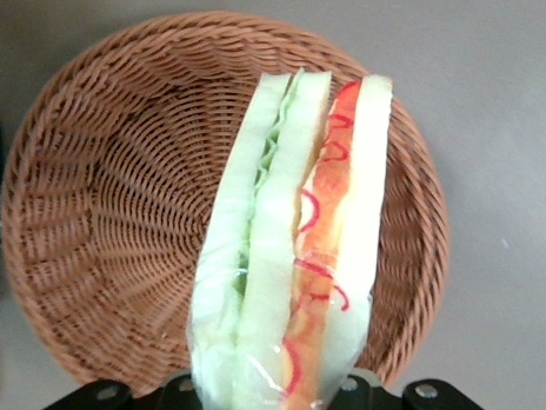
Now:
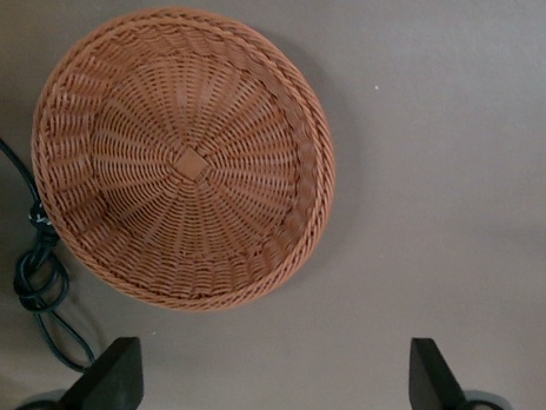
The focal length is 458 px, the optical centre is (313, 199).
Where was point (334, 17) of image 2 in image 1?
[498, 137]
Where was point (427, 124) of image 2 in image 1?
[542, 311]
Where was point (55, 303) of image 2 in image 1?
out of view
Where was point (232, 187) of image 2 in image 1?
hidden
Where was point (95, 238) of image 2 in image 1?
[54, 274]
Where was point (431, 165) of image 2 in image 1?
[521, 359]
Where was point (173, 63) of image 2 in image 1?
hidden
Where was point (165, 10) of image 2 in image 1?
[306, 36]
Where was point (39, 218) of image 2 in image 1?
out of view
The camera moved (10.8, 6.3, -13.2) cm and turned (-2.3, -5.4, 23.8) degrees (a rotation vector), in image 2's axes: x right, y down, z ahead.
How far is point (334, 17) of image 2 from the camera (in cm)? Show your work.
In image 1: (498, 137)
Lens distortion: small
With the camera's turn undone = (498, 137) rotated by (2.3, 5.4, -23.8) degrees = (504, 34)
Shift in x = 504 - 334 = 170 px
Pixels from centre = 504 - 313 = 191 px
Depth = (focal length · move right - pixels from centre · move ahead) / shift = (458 · 10.8 - 191 · (-13.2)) / 170 = (4946.4 - (-2521.2)) / 170 = 7467.6 / 170 = 43.9 cm
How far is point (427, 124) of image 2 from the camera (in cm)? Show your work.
In image 1: (542, 311)
Lens distortion: small
With the camera's turn undone = (542, 311) rotated by (2.3, 5.4, -23.8) degrees = (620, 182)
Shift in x = 620 - 427 = 193 px
Pixels from centre = 620 - 313 = 307 px
Depth = (focal length · move right - pixels from centre · move ahead) / shift = (458 · 10.8 - 307 · (-13.2)) / 193 = (4946.4 - (-4052.4)) / 193 = 8998.8 / 193 = 46.6 cm
